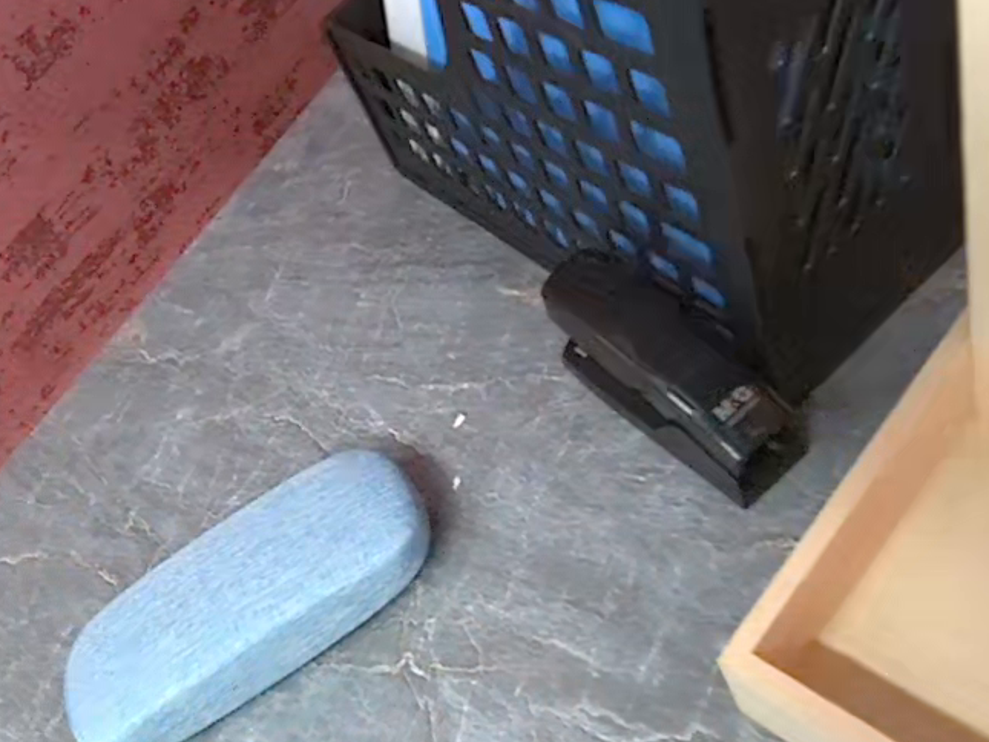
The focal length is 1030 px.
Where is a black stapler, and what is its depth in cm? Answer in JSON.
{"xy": [652, 359], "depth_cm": 35.3}
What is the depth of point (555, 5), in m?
0.300
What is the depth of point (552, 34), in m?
0.309
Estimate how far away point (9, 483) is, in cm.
55.5
